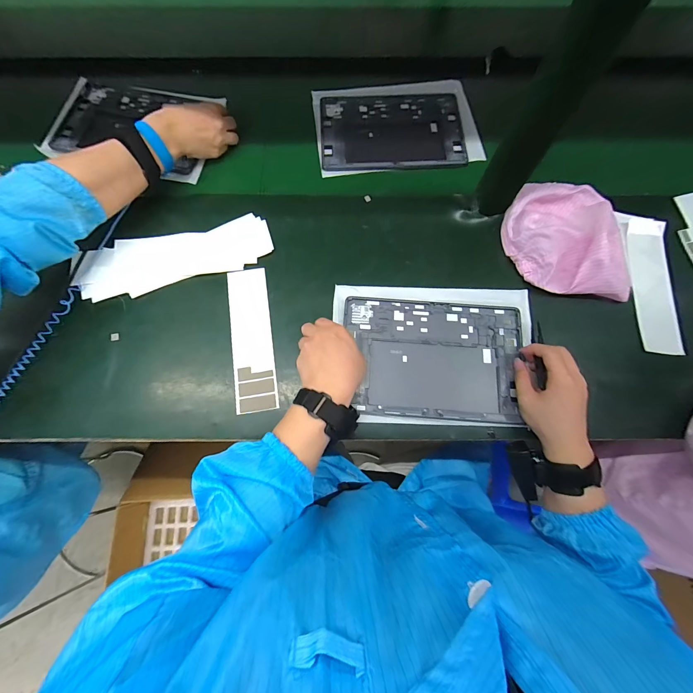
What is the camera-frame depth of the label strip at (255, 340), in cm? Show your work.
Edges: (243, 270), (258, 412)
Physical size parallel to the image plane ≈ 20.9 cm
Apparent size = √((258 - 243)² + (412 - 270)²) = 143 px
Focal length ≈ 320 px
Distance from the camera = focal length × physical size / apparent size = 320 × 20.9 / 143 = 46.8 cm
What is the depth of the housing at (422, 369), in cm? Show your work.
Edges: (343, 325), (521, 336)
Physical size parallel to the image plane ≈ 25.4 cm
Apparent size = √((521 - 343)² + (336 - 325)²) = 178 px
Distance from the camera = focal length × physical size / apparent size = 320 × 25.4 / 178 = 45.7 cm
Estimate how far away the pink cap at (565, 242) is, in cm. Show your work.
Edges: (501, 241), (624, 242)
Physical size parallel to the image plane ≈ 19.0 cm
Apparent size = √((624 - 501)² + (242 - 241)²) = 123 px
Distance from the camera = focal length × physical size / apparent size = 320 × 19.0 / 123 = 49.4 cm
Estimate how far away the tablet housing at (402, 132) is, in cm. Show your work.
Edges: (320, 134), (462, 129)
Physical size parallel to the image plane ≈ 26.7 cm
Apparent size = √((462 - 320)² + (134 - 129)²) = 142 px
Distance from the camera = focal length × physical size / apparent size = 320 × 26.7 / 142 = 60.2 cm
